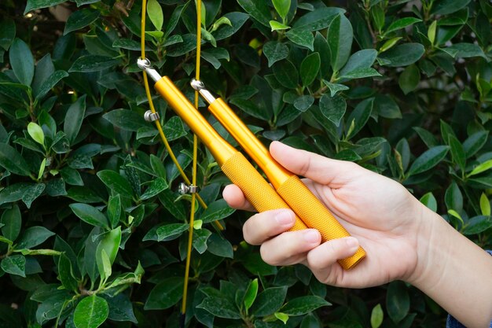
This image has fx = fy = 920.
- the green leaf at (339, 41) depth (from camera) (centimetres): 75.5
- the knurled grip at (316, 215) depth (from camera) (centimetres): 66.4
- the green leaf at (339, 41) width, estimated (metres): 0.019
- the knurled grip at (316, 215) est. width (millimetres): 19
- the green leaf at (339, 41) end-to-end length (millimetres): 47
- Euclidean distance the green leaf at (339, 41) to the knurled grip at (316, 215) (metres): 0.167
